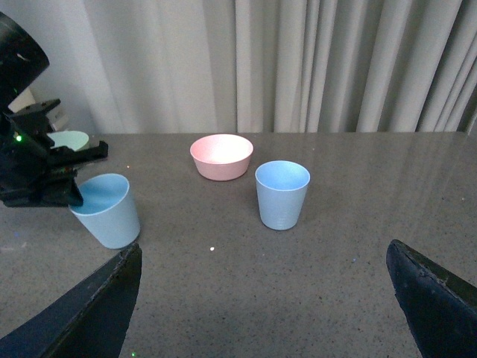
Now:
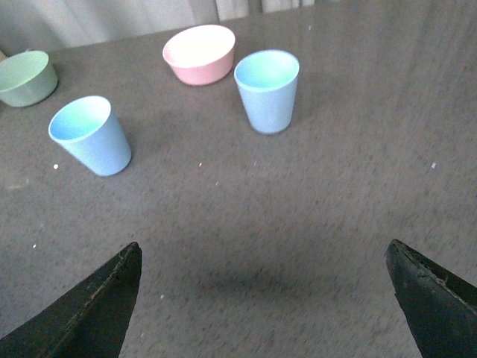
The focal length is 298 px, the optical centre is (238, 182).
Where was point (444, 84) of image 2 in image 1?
[427, 209]
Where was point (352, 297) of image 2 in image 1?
out of view
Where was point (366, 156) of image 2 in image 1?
[364, 261]
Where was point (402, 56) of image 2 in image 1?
[390, 182]
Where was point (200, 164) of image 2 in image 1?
[212, 248]
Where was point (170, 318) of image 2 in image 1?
out of view
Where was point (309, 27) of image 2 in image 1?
[313, 149]
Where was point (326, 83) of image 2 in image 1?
[328, 194]
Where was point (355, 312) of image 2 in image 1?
out of view
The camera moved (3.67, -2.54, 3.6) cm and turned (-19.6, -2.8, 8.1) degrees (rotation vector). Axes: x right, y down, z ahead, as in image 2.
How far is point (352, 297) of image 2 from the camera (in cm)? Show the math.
In image 1: out of view, so can't triangulate
Depth by eye ≈ 26.8 cm
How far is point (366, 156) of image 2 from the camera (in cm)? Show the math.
In image 1: (364, 261)
Lens distortion: small
Without the rotation = (364, 261) rotated by (19.6, 2.8, -8.1) degrees = (382, 139)
Shift in y = 139 - 156 = -17 px
Pixels from centre = 139 - 182 = -43 px
Depth = (focal length × move down - pixels from centre × move ahead) / shift = (298 × (-2.54) - (-43) × 3.6) / (-17) = (-756.92 - (-154.8)) / (-17) = -602.12 / (-17) = 35.4 cm
